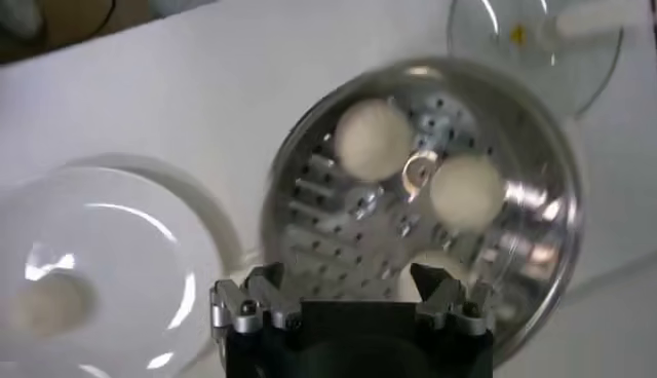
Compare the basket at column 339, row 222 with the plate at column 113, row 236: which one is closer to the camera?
the basket
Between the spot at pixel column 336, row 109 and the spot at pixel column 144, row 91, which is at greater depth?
the spot at pixel column 144, row 91
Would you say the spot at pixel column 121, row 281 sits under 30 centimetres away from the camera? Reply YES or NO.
NO
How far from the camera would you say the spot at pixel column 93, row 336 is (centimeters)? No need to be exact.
46 centimetres
